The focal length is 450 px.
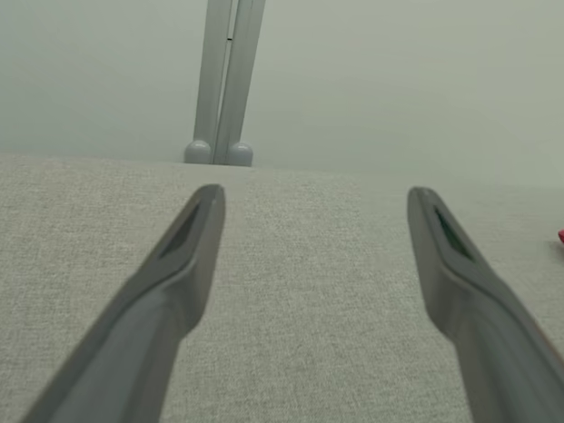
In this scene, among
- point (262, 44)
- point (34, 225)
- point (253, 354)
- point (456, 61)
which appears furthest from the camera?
point (456, 61)

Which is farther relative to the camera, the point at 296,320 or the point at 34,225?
the point at 34,225

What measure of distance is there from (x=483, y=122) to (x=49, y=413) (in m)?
0.883

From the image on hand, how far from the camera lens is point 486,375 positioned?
6.7 centimetres

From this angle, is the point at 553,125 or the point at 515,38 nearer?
the point at 515,38

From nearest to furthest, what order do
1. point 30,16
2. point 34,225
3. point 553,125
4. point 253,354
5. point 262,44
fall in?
point 253,354 < point 34,225 < point 30,16 < point 262,44 < point 553,125

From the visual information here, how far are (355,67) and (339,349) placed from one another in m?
0.554

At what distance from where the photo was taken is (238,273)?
263 mm

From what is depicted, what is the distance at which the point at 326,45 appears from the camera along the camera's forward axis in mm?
653

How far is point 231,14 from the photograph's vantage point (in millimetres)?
594

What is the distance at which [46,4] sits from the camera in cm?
53.1

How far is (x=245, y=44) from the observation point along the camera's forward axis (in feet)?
2.036

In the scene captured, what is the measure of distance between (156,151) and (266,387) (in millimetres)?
535

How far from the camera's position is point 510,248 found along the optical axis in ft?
1.135

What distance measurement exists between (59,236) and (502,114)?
0.808m

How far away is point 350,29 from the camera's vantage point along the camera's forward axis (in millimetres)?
648

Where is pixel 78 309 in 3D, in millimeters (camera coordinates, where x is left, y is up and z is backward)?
(98, -47, -222)

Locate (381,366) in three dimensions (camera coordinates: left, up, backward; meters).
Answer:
(-0.051, -0.077, -0.225)

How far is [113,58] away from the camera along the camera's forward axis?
58.6 cm

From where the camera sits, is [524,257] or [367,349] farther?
[524,257]

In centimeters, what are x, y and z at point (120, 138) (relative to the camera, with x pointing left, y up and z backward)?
(23.5, 10.9, -65.1)

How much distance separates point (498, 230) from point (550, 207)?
12.2 cm

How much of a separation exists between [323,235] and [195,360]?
13.3 centimetres
